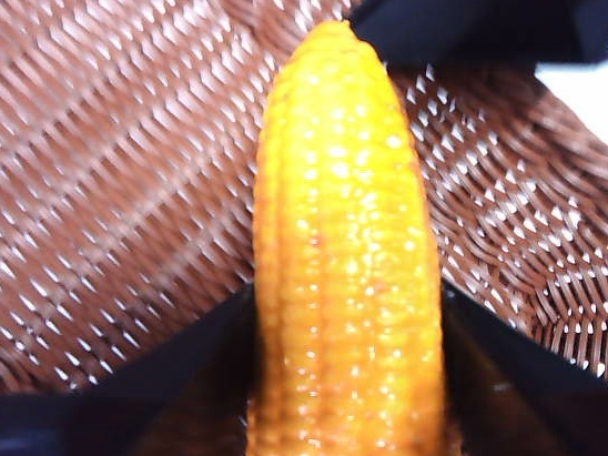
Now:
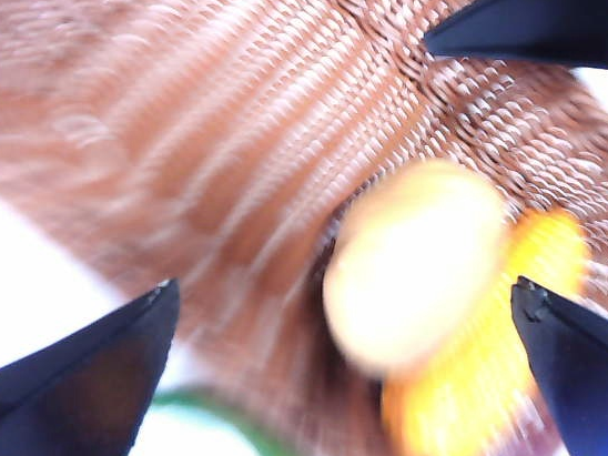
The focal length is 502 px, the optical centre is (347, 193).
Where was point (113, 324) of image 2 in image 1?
on the gripper
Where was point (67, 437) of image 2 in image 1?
on the gripper
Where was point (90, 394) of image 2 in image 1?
on the gripper
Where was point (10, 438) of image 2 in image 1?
on the gripper
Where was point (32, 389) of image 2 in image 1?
on the gripper
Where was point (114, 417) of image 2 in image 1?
on the gripper
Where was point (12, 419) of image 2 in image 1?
on the gripper
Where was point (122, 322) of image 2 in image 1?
on the gripper
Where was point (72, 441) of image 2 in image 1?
on the gripper
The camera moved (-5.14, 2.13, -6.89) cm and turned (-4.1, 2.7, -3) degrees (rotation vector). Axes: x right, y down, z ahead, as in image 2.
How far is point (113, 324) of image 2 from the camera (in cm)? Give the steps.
In image 1: it moves with the camera, so can't triangulate
Depth by eye ≈ 10.0 cm
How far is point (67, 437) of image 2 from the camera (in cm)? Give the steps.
In image 1: it moves with the camera, so can't triangulate
Depth by eye ≈ 7.7 cm
